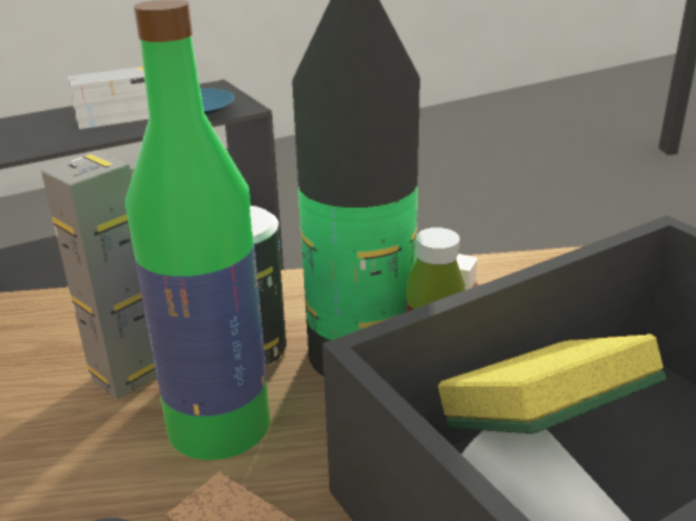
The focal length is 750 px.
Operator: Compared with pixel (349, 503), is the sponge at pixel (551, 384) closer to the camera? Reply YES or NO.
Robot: YES
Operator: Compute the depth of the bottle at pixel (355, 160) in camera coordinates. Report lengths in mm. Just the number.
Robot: 496
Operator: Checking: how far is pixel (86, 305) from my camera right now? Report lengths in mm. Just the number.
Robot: 550
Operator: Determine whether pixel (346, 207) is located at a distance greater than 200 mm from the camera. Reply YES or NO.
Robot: YES
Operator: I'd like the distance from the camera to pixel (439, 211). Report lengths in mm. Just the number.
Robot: 2811
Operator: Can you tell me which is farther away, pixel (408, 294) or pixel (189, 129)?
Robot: pixel (408, 294)
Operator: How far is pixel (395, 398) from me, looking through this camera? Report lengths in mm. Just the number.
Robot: 394
